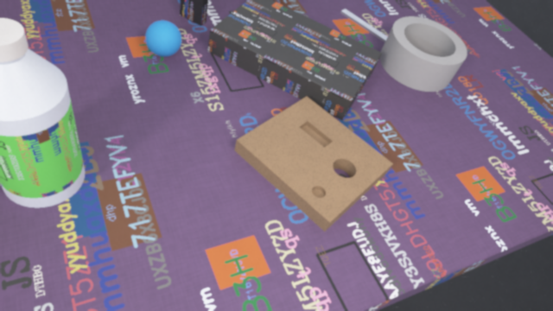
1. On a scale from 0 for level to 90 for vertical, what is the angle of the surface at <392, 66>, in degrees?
90
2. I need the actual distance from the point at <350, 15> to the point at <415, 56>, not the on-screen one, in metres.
0.162
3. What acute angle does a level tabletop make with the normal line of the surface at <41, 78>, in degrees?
34
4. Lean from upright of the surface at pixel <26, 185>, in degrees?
0
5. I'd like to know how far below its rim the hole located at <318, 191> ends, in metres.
0.005
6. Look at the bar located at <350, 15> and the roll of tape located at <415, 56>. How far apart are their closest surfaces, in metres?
0.007
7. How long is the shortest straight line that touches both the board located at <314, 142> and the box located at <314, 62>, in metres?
0.010
